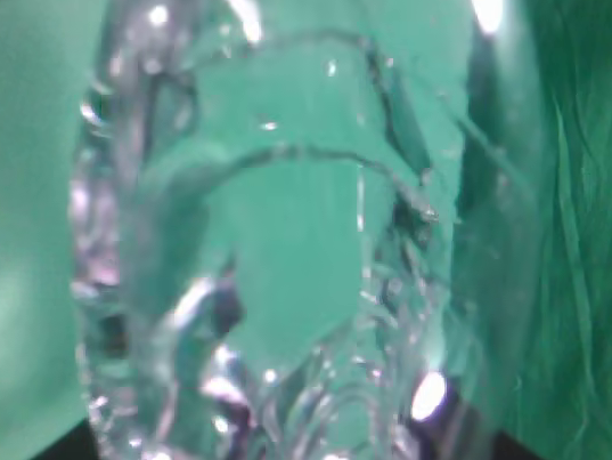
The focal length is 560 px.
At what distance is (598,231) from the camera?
398mm

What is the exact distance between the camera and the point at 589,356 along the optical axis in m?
0.391

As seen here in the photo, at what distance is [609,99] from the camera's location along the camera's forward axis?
1.331ft

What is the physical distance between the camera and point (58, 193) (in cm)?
15.9

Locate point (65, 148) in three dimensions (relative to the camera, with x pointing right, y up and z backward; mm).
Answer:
(-70, 24, -161)

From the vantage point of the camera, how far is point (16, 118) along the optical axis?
14.8 centimetres

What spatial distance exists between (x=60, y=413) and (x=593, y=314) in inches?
13.85

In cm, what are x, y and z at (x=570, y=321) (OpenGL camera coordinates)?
(18.2, -6.3, -40.0)

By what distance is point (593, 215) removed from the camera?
0.402 m

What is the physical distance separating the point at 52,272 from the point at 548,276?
35.2 cm

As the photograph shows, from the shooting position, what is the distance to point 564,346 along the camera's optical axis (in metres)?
0.399

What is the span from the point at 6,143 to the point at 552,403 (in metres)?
0.381

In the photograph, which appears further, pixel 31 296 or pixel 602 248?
pixel 602 248

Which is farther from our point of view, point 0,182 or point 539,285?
point 539,285

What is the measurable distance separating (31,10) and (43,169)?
44mm

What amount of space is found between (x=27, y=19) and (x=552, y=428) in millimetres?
395

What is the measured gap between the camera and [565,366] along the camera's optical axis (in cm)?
39.7

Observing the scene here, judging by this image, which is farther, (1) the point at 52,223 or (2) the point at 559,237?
(2) the point at 559,237

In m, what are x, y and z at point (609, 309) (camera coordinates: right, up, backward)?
(0.203, -0.053, -0.389)

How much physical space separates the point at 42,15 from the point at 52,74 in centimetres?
1.7

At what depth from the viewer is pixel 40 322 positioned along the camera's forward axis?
156 millimetres
